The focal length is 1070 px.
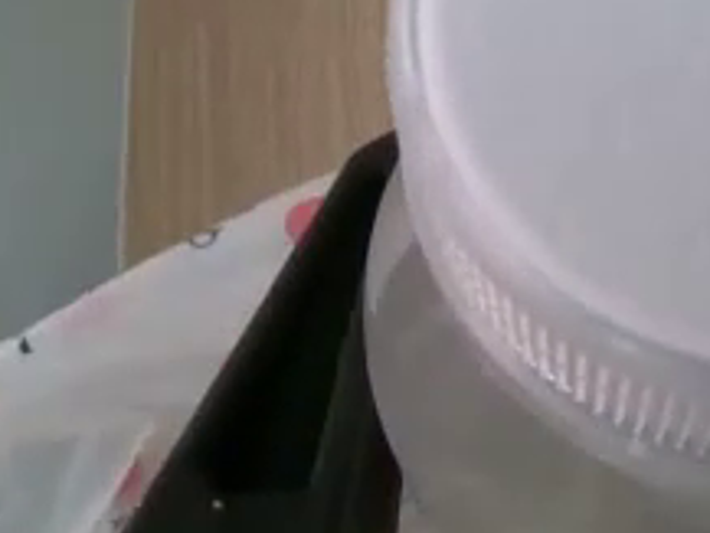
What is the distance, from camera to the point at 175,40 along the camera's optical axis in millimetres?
385

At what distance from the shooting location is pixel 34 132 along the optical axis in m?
1.253

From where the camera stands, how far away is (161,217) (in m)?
0.359

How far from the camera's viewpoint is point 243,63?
0.375 meters

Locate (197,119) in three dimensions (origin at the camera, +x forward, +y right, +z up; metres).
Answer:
(0.371, -0.049, 0.049)

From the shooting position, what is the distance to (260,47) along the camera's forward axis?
1.233ft

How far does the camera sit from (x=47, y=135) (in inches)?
49.09

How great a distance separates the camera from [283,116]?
363mm

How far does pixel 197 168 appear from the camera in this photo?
364 mm

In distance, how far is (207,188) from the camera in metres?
0.360
